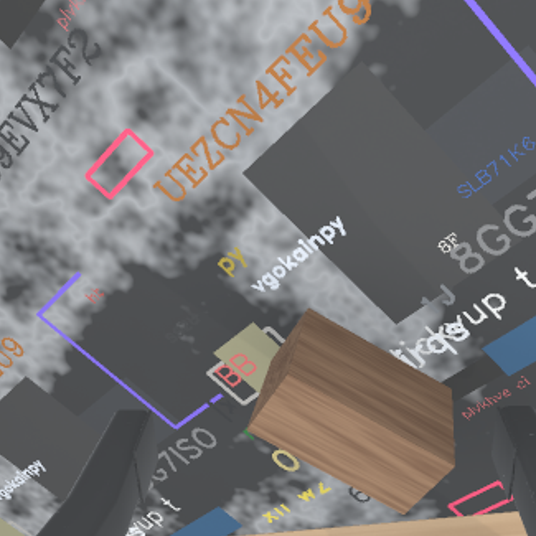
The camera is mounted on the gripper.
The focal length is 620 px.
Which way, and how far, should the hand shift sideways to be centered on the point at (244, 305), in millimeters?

23 left

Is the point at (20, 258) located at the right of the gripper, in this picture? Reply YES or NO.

NO

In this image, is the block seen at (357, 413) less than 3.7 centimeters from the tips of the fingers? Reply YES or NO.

YES

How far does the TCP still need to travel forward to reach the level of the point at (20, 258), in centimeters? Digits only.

3.3

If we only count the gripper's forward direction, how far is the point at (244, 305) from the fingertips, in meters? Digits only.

0.023

